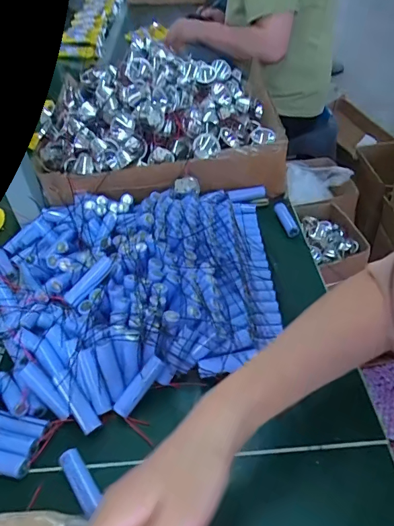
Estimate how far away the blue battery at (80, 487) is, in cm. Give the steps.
Opposite edges: (65, 451), (95, 510)
Real size: about 5.8 cm
Apparent size = sqrt((95 - 65)^2 + (510 - 451)^2) = 66 px
Focal length: about 410 px
Distance = focal length * real size / apparent size = 410 * 5.8 / 66 = 36.0 cm
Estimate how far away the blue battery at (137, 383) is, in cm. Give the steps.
Opposite edges: (160, 359), (117, 414)
Real size: about 6.9 cm
Apparent size = sqrt((160 - 117)^2 + (414 - 359)^2) = 70 px
Distance = focal length * real size / apparent size = 410 * 6.9 / 70 = 40.4 cm
